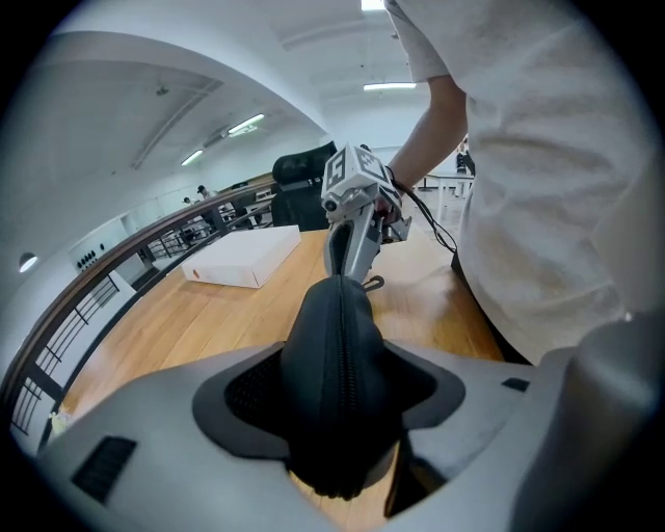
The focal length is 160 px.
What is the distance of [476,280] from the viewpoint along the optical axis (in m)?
0.183

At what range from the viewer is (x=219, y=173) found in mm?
3918

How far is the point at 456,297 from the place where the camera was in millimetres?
219

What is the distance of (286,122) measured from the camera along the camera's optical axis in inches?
124.72

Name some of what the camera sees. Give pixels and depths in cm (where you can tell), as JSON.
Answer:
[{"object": "case", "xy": [338, 322]}, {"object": "white flat box", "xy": [244, 258], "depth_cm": 33.3}]

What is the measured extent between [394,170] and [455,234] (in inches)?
93.66

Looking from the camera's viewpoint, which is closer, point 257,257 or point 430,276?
point 430,276

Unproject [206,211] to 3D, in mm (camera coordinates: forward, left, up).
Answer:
(795, 775, 337)

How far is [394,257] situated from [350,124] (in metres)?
4.503

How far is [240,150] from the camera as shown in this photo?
357.3 cm

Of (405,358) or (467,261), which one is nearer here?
(405,358)

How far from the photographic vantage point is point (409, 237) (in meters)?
0.417

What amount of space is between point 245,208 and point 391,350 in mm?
2689

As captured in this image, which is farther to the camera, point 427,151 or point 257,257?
point 257,257

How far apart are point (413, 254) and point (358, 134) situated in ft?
14.463

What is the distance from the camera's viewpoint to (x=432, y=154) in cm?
20.6

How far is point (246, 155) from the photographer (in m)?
3.658

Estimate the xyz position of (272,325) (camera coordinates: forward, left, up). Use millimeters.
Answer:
(236, 95, -97)
